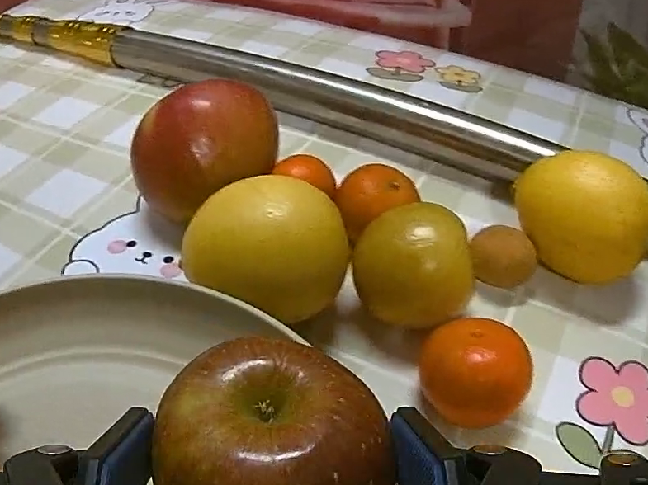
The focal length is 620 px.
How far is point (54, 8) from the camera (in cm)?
51.7
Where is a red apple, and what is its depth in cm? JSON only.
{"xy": [273, 456], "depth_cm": 11.7}
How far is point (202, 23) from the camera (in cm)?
46.0
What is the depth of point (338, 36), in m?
0.434
